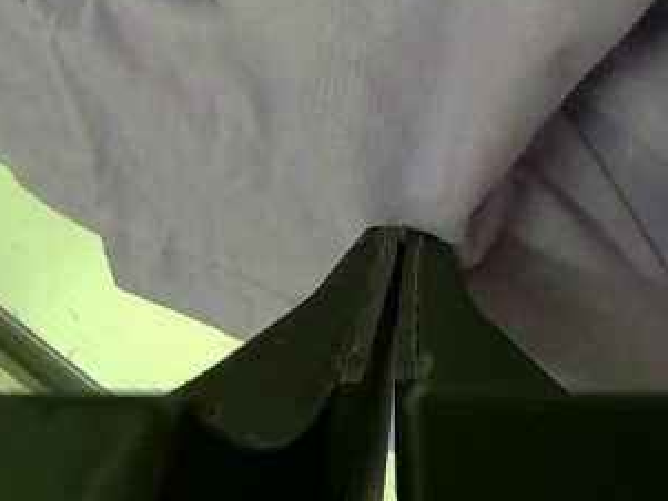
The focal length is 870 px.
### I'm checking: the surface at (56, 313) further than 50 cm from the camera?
no

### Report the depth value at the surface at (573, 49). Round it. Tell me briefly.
About 14 cm.

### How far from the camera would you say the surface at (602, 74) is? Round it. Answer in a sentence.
It's roughly 16 cm from the lens.

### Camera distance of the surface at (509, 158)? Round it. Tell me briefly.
Estimated at 15 cm.

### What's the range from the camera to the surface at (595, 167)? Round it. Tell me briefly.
Roughly 16 cm from the viewpoint.

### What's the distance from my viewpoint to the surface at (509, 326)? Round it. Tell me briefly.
Roughly 17 cm from the viewpoint.

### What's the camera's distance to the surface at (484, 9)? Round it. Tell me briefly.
Close to 15 cm.

